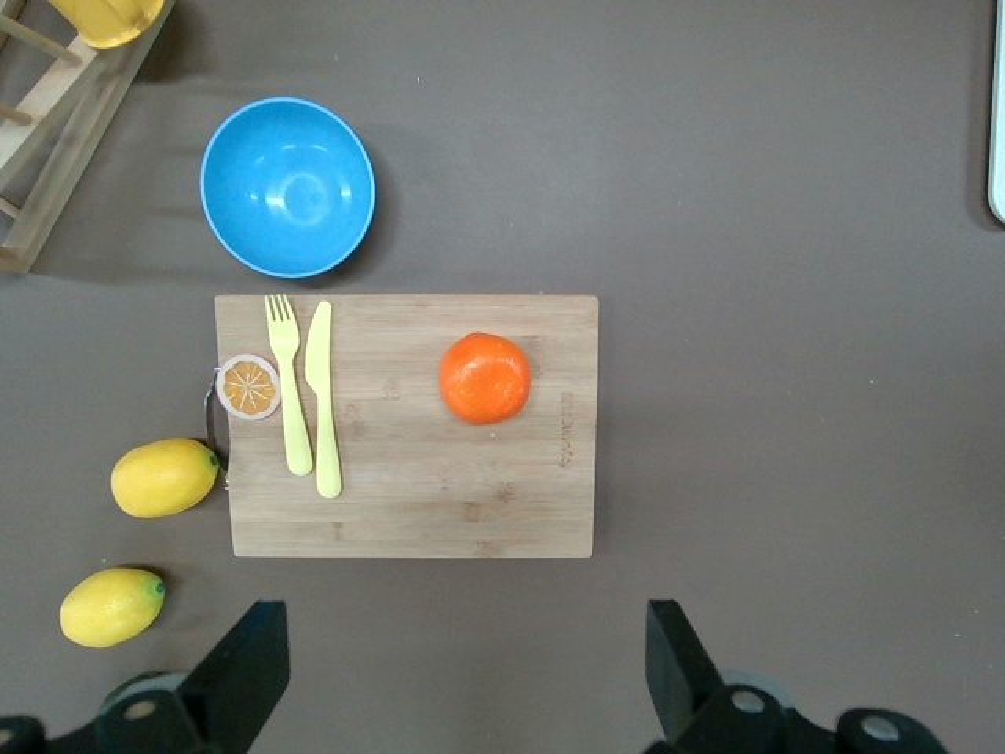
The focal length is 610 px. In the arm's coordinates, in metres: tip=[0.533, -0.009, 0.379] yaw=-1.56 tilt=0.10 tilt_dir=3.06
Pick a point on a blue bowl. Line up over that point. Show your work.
Blue bowl: at (288, 187)
Spot straight below the gripper: (497, 388)
Error right in the picture ≈ -0.171 m
Error up in the picture ≈ 0.162 m
Picture right, in the arm's axes = (cos(yaw), sin(yaw)) = (cos(-1.56), sin(-1.56)) = (0.011, -1.000)
Picture up, in the arm's axes = (-sin(yaw), cos(yaw)) = (1.000, 0.011)
Move = error right × picture right + error up × picture up = -0.171 × (0.011, -1.000) + 0.162 × (1.000, 0.011) = (0.160, 0.173) m
Target = tip + move = (0.533, -0.009) + (0.160, 0.173) = (0.693, 0.164) m
Distance to move = √(0.160² + 0.173²) = 0.236 m
Lined up before the move (within 0.02 m)? 0.236 ≥ 0.02, so no
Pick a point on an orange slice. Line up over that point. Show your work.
Orange slice: at (245, 377)
Spot straight below the gripper: (497, 388)
Error right in the picture ≈ -0.219 m
Error up in the picture ≈ 0.004 m
Picture right, in the arm's axes = (cos(yaw), sin(yaw)) = (cos(-1.56), sin(-1.56)) = (0.011, -1.000)
Picture up, in the arm's axes = (-sin(yaw), cos(yaw)) = (1.000, 0.011)
Move = error right × picture right + error up × picture up = -0.219 × (0.011, -1.000) + 0.004 × (1.000, 0.011) = (0.002, 0.219) m
Target = tip + move = (0.533, -0.009) + (0.002, 0.219) = (0.535, 0.210) m
Distance to move = √(0.002² + 0.219²) = 0.219 m
Lined up before the move (within 0.02 m)? 0.219 ≥ 0.02, so no
